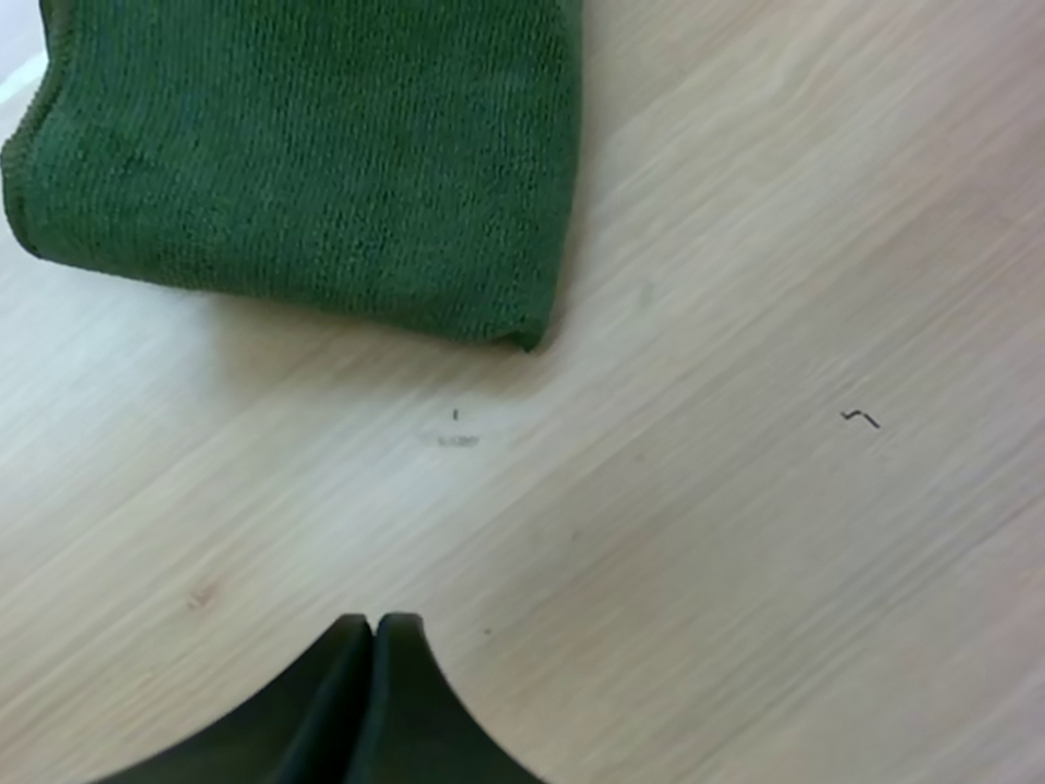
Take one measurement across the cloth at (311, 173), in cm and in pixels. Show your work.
True size ≈ 16.1 cm
Edges: (2, 173), (574, 173)
Size in the image = 574 − 2 = 572 px
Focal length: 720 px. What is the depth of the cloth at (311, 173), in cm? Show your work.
Depth = focal length × true size / size in the image = 720 × 16.1 / 572 = 20.3 cm
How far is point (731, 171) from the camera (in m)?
0.223
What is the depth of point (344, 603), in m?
0.205
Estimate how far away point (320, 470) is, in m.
0.219
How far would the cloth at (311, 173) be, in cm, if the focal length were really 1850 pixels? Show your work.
Depth = focal length × true size / size in the image = 1850 × 16.1 / 572 = 52.1 cm
